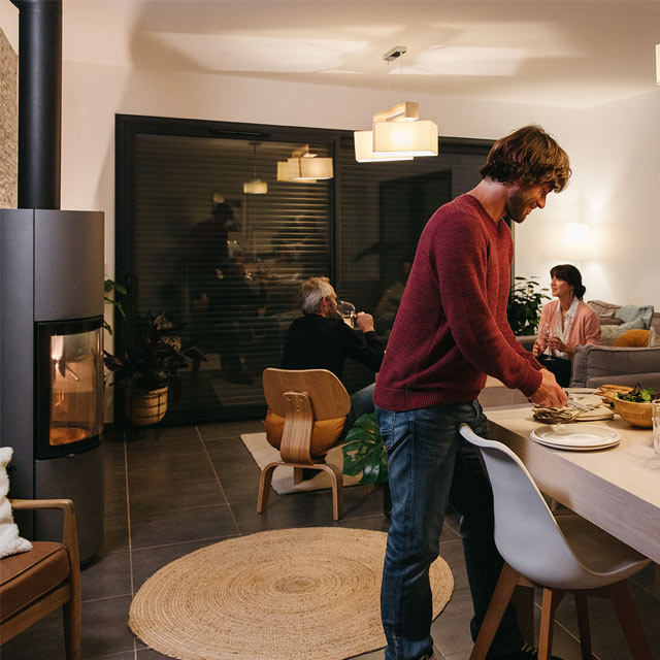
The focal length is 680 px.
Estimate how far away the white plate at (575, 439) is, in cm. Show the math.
Opposite edges: (530, 437), (621, 437)
Physical span: about 22.8 cm
Span in pixels = 621 - 530 = 91 px
Distance = focal length * physical span / span in pixels = 680 * 22.8 / 91 = 170.4 cm
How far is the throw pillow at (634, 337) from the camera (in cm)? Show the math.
Opposite edges: (614, 341), (649, 341)
Physical span: about 22.4 cm
Span in pixels = 649 - 614 = 35 px
Distance = focal length * physical span / span in pixels = 680 * 22.4 / 35 = 435.2 cm
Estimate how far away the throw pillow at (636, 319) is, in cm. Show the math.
Opposite edges: (614, 317), (652, 317)
Physical span: about 30.5 cm
Span in pixels = 652 - 614 = 38 px
Distance = focal length * physical span / span in pixels = 680 * 30.5 / 38 = 545.8 cm
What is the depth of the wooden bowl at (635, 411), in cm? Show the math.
Opposite edges: (614, 409), (652, 416)
Physical span: about 10.4 cm
Span in pixels = sqrt((652 - 614)^2 + (416 - 409)^2) = 39 px
Distance = focal length * physical span / span in pixels = 680 * 10.4 / 39 = 181.3 cm
